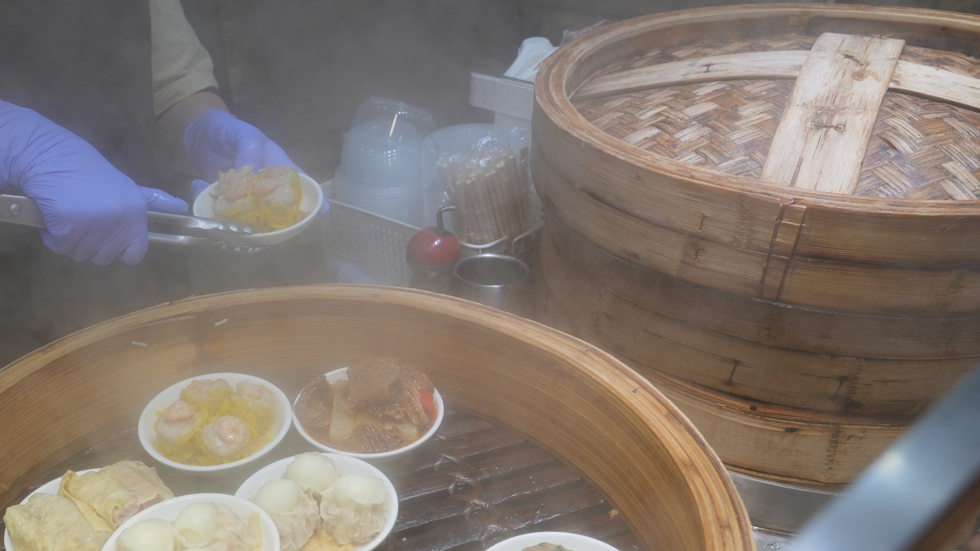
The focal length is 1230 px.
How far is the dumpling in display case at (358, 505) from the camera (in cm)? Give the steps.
Endpoints: (354, 474), (354, 544)
Actual size ≈ 4.4 cm
Size in pixels = 544 − 474 = 70 px
Depth = focal length × actual size / size in pixels = 1230 × 4.4 / 70 = 77.3 cm
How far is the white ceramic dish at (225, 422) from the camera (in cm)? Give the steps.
Endpoints: (138, 422), (291, 422)
Actual size ≈ 10.6 cm
Size in pixels = 291 − 138 = 153 px
Depth = focal length × actual size / size in pixels = 1230 × 10.6 / 153 = 85.2 cm
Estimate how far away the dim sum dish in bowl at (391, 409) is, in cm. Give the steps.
Endpoints: (293, 408), (445, 408)
Actual size ≈ 10.3 cm
Size in pixels = 445 − 293 = 152 px
Depth = focal length × actual size / size in pixels = 1230 × 10.3 / 152 = 83.3 cm
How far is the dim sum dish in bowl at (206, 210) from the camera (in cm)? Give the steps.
Endpoints: (193, 214), (324, 195)
Actual size ≈ 10.1 cm
Size in pixels = √((324 − 193)² + (214 − 195)²) = 132 px
Depth = focal length × actual size / size in pixels = 1230 × 10.1 / 132 = 94.1 cm
